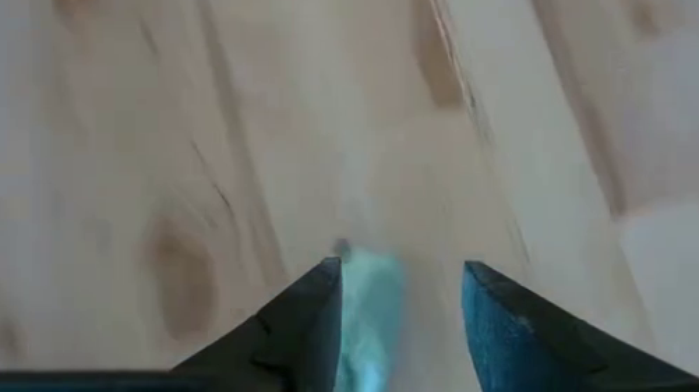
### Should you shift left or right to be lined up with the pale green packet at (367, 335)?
Left, that's it.

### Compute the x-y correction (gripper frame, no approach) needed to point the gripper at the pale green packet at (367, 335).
Go 0.010 m to the left and 0.025 m down.

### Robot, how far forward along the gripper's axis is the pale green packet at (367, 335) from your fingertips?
Estimated 0.015 m.

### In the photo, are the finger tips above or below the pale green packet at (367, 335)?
The finger tips appear above the pale green packet at (367, 335) in the photo.

